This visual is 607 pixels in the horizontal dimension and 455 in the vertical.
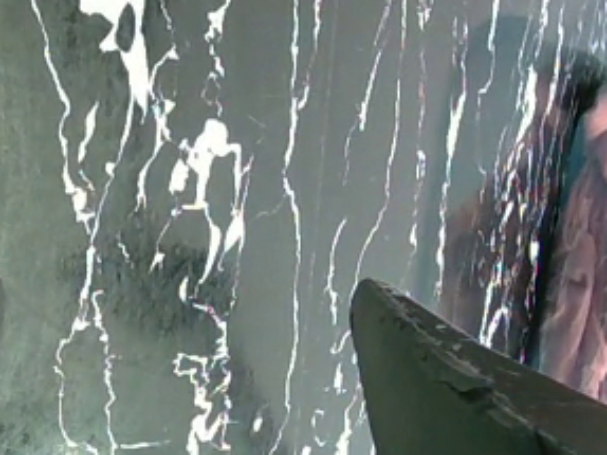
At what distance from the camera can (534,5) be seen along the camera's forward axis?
1.439 ft

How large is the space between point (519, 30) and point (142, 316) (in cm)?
29.9

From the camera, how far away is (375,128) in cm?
29.3

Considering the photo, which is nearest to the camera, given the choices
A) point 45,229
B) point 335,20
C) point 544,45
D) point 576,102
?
point 45,229

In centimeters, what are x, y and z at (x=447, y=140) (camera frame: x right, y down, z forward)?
(6.0, -3.8, 36.5)

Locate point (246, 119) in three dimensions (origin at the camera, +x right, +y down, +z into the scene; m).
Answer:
(-0.015, -0.028, 0.215)

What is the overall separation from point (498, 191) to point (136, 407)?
305 mm

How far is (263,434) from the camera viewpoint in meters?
0.271

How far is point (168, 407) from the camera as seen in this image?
0.214 metres

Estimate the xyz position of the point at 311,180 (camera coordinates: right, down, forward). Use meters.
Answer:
(0.002, -0.014, 0.258)

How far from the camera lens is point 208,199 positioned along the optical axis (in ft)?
0.682

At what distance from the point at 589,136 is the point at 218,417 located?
17.44 inches

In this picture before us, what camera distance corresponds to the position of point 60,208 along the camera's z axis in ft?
0.524

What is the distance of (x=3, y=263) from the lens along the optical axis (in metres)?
0.149

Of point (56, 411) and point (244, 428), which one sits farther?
point (244, 428)

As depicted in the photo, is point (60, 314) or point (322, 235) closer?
point (60, 314)

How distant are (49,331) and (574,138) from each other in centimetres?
51.3

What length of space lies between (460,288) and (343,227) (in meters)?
0.171

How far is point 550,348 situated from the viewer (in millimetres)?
627

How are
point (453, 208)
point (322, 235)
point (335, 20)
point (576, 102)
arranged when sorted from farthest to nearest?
1. point (576, 102)
2. point (453, 208)
3. point (322, 235)
4. point (335, 20)

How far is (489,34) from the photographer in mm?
385

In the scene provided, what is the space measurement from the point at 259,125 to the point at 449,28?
0.143 m

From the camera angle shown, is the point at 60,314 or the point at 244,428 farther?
the point at 244,428
